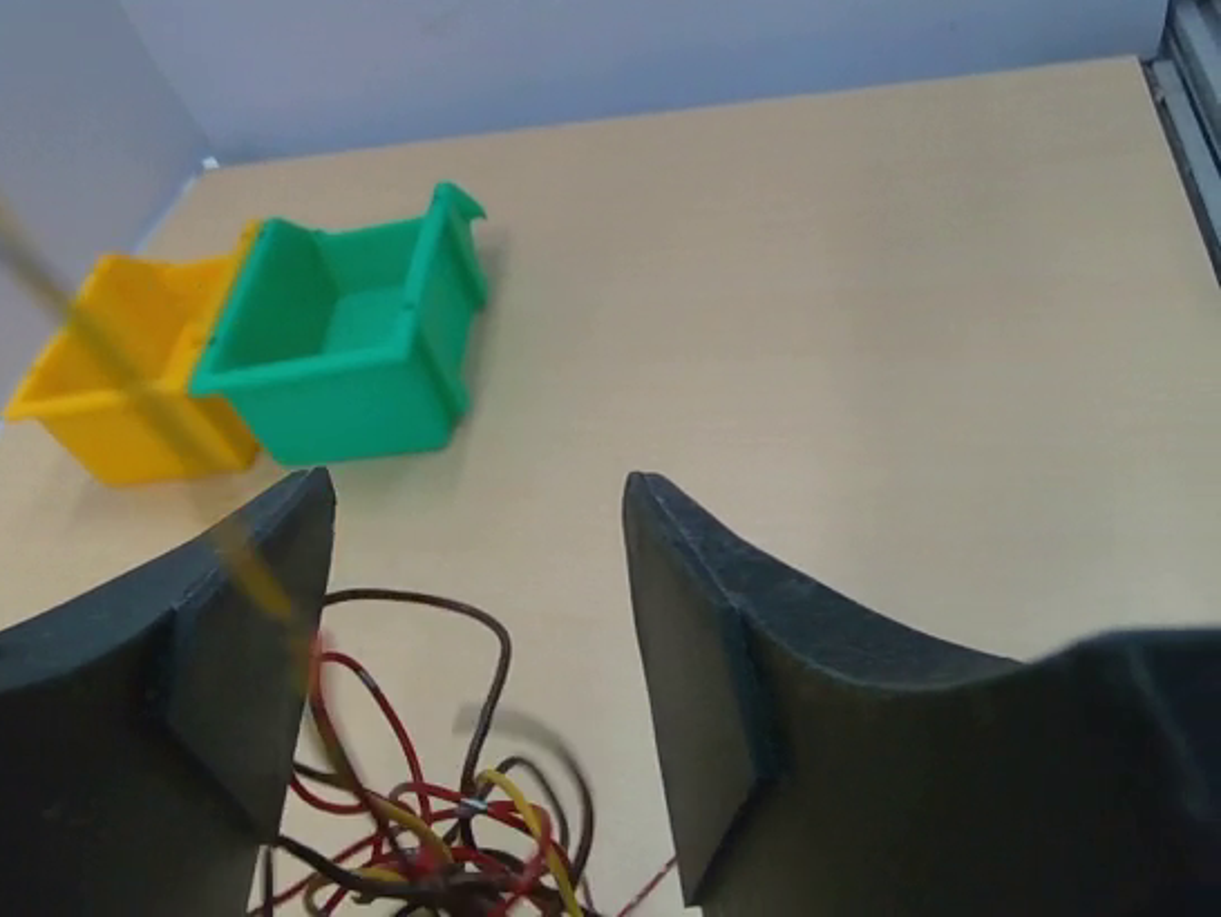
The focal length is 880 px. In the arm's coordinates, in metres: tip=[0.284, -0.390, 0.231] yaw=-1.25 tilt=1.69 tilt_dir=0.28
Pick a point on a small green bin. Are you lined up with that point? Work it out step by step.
Small green bin: at (318, 379)
Going straight down, the gripper lands at: (689, 886)
Offset right in the image ≈ -0.136 m
Offset up in the image ≈ 0.215 m
Image right, in the arm's axes = (cos(yaw), sin(yaw)) = (cos(-1.25), sin(-1.25)) = (0.315, -0.949)
Image up, in the arm's axes = (-sin(yaw), cos(yaw)) = (0.949, 0.315)
Move = offset right × image right + offset up × image up = -0.136 × (0.315, -0.949) + 0.215 × (0.949, 0.315) = (0.161, 0.197) m
Goal = tip + move = (0.284, -0.390) + (0.161, 0.197) = (0.445, -0.193) m
Length of the move = √(0.161² + 0.197²) = 0.254 m
Lined up (within 0.02 m)? 0.254 ≥ 0.02, so no
